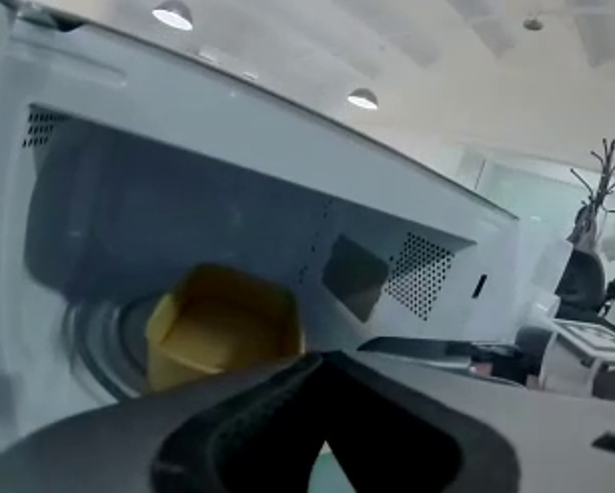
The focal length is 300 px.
Find the food container and give the pixel. (219, 321)
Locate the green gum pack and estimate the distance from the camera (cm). I'd need a view that shows the green gum pack, and this one doesn't.
please estimate depth for pixel (395, 51) approximately 457.0 centimetres
What depth does the camera see pixel (179, 161) at? approximately 34.2 centimetres
